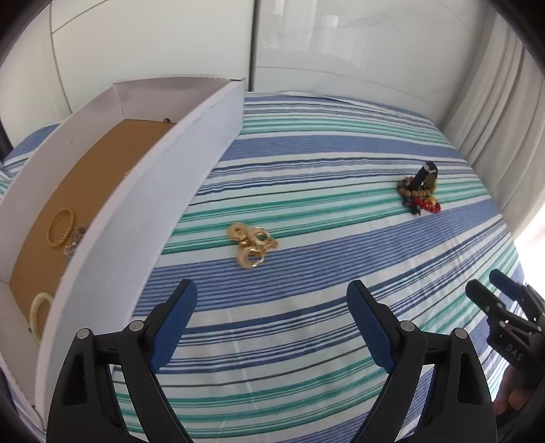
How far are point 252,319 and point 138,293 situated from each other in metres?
0.12

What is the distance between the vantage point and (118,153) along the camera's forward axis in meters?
0.29

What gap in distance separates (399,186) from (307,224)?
18.8 centimetres

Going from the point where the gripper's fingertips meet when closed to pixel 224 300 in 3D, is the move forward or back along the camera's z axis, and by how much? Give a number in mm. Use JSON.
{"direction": "forward", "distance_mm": 61}

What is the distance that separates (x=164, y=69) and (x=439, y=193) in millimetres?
647

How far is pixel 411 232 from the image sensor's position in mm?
256

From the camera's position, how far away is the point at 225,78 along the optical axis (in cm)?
25.5

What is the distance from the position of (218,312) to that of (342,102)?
0.55 metres

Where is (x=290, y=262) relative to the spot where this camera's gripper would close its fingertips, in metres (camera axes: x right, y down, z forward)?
(0.021, 0.004, 0.088)

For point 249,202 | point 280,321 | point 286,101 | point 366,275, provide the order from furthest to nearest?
point 286,101, point 249,202, point 366,275, point 280,321

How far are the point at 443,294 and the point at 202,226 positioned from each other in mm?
332

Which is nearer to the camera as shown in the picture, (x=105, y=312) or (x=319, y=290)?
(x=105, y=312)

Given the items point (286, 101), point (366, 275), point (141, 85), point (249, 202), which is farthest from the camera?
point (286, 101)

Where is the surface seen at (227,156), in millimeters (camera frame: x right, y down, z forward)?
(-65, -104, 301)

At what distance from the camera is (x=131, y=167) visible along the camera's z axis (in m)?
0.27

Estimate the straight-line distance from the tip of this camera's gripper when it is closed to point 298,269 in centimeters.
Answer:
9.0

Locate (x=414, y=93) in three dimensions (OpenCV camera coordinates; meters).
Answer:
(0.472, -0.431, 0.465)

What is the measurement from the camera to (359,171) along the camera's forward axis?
1.020 ft

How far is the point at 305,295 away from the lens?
0.657 feet

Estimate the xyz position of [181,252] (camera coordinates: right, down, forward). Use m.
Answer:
(-0.097, 0.029, 0.213)

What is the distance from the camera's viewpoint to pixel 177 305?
3.28 inches

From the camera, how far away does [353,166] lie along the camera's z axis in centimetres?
31.6

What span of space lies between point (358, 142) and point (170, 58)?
1.472ft

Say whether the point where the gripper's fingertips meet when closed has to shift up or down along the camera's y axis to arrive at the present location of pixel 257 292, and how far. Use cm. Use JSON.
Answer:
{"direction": "down", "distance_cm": 3.1}

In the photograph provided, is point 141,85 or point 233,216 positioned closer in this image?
point 233,216

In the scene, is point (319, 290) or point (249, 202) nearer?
point (319, 290)

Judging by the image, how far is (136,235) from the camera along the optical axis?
15.8 cm
